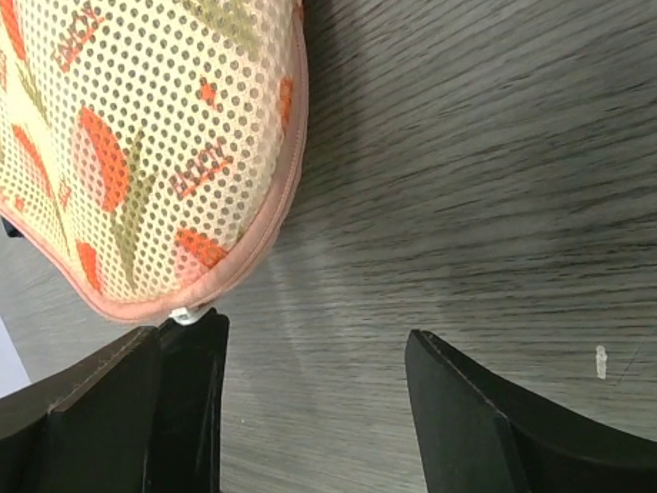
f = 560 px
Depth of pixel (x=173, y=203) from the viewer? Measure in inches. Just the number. 6.0
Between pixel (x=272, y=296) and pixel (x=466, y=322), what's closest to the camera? pixel (x=466, y=322)
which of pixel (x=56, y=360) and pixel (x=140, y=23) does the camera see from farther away pixel (x=56, y=360)
